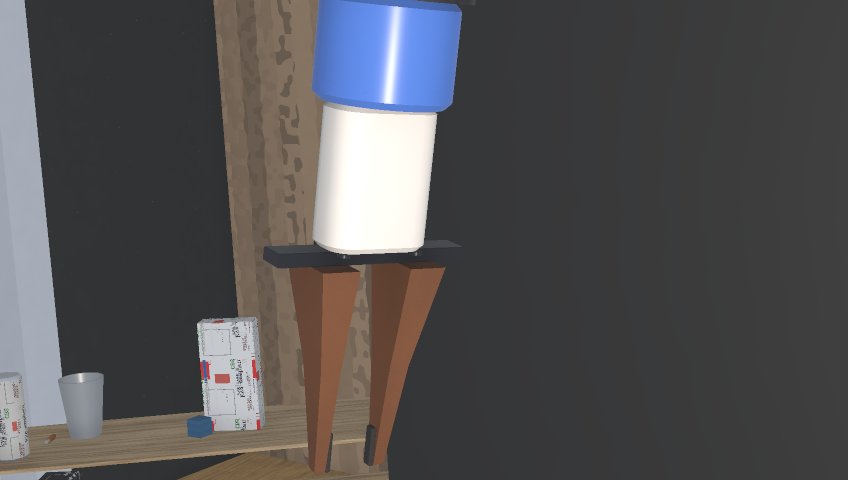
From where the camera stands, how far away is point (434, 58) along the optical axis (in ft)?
1.51

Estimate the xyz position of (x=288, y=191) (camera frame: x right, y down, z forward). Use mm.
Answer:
(-439, -157, 3876)

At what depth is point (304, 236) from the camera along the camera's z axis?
3.86 meters

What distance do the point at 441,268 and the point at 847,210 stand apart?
0.17m

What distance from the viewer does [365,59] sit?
1.486 ft

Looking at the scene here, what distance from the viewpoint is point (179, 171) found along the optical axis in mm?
3879

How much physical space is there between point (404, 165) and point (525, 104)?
121mm

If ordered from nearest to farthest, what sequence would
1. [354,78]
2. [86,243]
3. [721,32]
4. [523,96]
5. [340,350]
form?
[354,78]
[340,350]
[721,32]
[523,96]
[86,243]

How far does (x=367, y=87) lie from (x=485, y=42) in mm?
147

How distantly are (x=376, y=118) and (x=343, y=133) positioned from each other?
0.56 inches

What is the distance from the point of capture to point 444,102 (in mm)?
470

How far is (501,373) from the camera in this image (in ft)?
2.00

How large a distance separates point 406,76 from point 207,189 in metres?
3.59

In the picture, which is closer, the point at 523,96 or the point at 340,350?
the point at 340,350

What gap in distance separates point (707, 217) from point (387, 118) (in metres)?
0.16

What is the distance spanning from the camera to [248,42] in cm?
389.1

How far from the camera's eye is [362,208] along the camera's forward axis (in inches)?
18.68

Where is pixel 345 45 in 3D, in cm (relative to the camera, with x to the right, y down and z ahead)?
(-3.0, -7.4, 45.5)

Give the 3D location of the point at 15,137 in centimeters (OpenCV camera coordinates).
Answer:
(-107.1, -26.9, 313.9)

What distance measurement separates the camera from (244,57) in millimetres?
3912

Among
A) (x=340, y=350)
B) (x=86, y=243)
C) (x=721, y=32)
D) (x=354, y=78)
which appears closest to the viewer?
(x=354, y=78)

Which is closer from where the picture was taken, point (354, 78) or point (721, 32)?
point (354, 78)
